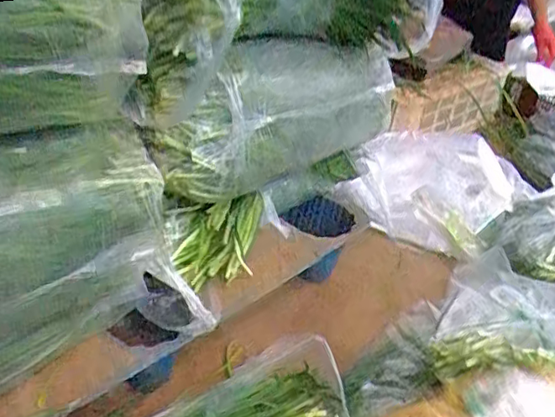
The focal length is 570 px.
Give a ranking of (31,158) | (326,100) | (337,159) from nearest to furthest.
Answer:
(31,158) < (326,100) < (337,159)

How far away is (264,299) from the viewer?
0.940 metres

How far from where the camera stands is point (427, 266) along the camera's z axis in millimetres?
1232

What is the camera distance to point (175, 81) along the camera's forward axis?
736 mm

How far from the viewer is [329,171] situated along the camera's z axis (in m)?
1.094

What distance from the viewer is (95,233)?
61.9cm

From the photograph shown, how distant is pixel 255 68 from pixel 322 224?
1.773 feet

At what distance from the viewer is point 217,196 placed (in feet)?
2.725

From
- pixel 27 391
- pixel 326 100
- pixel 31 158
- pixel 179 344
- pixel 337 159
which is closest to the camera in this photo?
pixel 31 158

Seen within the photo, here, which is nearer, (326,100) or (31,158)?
(31,158)

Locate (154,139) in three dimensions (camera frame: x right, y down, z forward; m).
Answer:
(-0.162, -0.091, 0.753)

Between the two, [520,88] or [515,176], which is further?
[520,88]

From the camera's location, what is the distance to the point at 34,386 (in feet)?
2.382

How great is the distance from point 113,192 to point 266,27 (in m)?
0.340

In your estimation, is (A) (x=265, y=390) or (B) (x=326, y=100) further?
(B) (x=326, y=100)

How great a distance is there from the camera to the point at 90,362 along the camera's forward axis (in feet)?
2.586

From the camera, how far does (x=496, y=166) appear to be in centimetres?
123.2

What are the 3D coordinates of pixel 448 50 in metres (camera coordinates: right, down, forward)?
(0.504, -0.463, 1.689)

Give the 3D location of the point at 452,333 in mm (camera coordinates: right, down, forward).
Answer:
(254, 181, 835)

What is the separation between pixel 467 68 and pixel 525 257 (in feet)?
2.654

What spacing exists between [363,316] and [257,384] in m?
0.403

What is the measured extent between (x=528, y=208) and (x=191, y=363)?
29.34 inches

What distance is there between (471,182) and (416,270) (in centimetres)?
22.6
